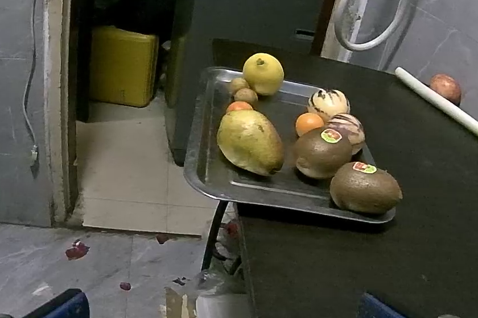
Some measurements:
Give your best guess for how wide the yellow round fruit at (262, 70) is.
Answer: 5.0 cm.
What is the direct line distance between the metal tray at (211, 175) and the yellow round fruit at (262, 70)?
Answer: 20.1 cm.
For this photo, is the yellow round fruit at (262, 70) or the metal tray at (211, 175) closer to the camera?
Answer: The metal tray.
